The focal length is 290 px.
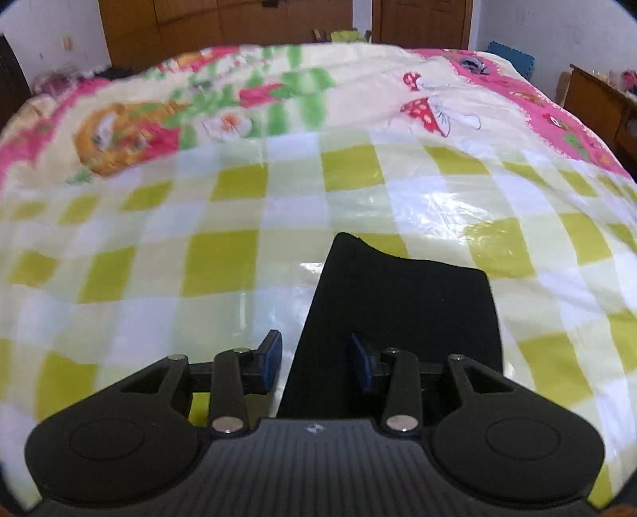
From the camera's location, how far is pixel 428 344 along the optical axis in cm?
15.4

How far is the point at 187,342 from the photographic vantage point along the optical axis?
0.593 ft

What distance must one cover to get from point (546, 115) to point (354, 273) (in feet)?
2.17

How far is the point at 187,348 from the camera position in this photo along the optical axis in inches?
7.00

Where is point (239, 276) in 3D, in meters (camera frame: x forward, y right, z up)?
(0.212, -0.054, -0.006)

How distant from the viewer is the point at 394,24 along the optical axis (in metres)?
1.75

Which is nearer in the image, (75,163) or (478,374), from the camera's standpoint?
(478,374)

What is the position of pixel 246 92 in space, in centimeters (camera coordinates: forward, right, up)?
(48.5, -12.8, 33.3)

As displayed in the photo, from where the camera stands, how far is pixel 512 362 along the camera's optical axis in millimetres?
156

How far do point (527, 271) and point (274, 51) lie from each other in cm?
74.3

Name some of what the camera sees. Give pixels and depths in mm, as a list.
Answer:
- glossy checked bedcover (446, 206): 247 mm

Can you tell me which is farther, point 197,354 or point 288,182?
point 288,182

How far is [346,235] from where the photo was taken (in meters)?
0.23

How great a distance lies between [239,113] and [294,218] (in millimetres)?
219

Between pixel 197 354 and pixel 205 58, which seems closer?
pixel 197 354

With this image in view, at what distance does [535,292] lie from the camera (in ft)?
0.62

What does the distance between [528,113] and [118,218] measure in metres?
0.72

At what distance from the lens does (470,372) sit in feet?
0.26
